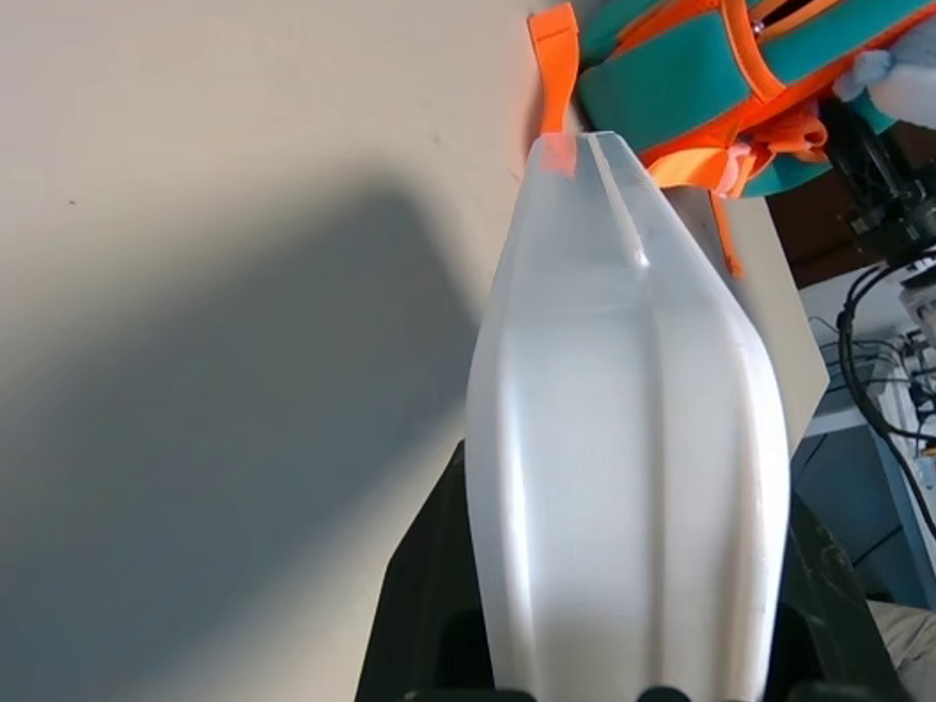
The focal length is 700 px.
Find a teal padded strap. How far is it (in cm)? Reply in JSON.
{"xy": [662, 89], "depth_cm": 38.7}
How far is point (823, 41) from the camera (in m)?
0.360
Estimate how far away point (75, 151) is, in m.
0.169
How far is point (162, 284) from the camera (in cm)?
18.2
